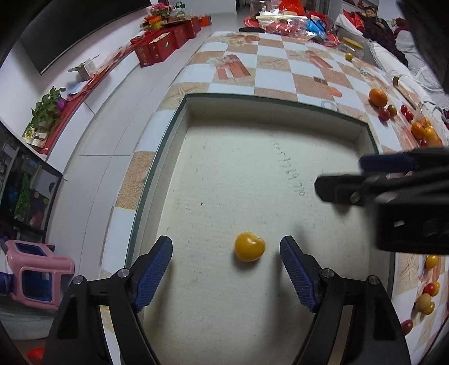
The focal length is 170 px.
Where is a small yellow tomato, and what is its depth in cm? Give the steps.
Location: (250, 246)
Edges: (235, 239), (261, 255)
Span in pixels = sqrt((261 - 235)**2 + (255 - 239)**2) = 31 px
Physical span ~ 2.2 cm
Depth = focal length * physical span / span in pixels = 170 * 2.2 / 31 = 12.1 cm
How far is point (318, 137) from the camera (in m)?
0.167
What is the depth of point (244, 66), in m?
0.239
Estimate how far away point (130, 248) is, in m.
0.105
